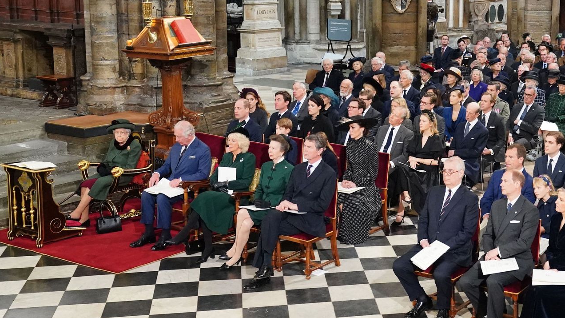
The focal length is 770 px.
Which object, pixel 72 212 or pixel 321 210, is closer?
pixel 321 210

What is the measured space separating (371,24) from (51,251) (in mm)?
7745

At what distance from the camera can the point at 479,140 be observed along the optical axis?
9.14m

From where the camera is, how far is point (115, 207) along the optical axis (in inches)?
360

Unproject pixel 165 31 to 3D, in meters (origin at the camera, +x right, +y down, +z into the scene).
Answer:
(-1.39, -1.52, 9.20)

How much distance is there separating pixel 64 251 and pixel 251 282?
7.09 ft

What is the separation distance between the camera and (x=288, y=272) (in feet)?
23.4

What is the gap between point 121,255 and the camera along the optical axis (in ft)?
25.0

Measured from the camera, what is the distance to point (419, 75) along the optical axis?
42.6ft

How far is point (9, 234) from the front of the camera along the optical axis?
8140 millimetres

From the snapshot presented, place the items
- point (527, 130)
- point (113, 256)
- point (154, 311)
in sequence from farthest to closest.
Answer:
point (527, 130) > point (113, 256) > point (154, 311)

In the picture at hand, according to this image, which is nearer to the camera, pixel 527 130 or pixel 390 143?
pixel 390 143

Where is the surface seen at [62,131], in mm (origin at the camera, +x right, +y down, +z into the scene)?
(-2906, -358, 10219)

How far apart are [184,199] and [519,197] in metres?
3.45

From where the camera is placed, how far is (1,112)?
11516mm

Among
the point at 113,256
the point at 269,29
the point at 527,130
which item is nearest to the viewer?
the point at 113,256

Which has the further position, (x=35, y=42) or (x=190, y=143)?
(x=35, y=42)

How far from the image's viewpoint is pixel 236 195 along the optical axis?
7.49m

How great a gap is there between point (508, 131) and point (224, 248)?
15.7ft

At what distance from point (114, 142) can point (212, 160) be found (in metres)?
1.20

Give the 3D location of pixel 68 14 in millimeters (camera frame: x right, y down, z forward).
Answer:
(-3378, -2275, 12173)

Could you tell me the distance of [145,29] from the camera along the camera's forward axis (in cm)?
933

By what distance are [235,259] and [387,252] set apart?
61.3 inches
